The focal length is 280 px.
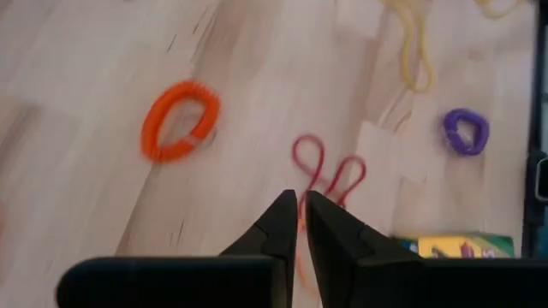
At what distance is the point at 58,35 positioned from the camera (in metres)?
0.176

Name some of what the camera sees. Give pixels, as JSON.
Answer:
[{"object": "red rubber band", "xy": [322, 161]}]

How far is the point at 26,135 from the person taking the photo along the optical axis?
0.530ft

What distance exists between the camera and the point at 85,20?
0.182 metres

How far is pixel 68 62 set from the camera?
0.175m

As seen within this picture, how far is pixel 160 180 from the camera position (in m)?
0.179

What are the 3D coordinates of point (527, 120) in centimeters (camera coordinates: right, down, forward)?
(27.1, -3.9, 29.6)

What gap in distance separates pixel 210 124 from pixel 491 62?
0.308 meters

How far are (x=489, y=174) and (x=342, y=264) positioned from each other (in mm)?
278

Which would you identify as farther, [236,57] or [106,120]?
[236,57]

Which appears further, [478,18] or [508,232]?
[478,18]

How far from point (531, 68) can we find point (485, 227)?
0.660 feet

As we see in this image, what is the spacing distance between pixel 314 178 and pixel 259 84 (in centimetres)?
8.2

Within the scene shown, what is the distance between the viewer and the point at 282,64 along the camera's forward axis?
219 mm

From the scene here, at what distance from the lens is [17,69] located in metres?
0.166

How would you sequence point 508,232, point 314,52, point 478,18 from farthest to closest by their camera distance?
1. point 478,18
2. point 508,232
3. point 314,52

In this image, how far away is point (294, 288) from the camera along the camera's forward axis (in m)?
0.192

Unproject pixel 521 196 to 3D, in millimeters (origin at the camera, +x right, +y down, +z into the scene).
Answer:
(245, 40, 274)
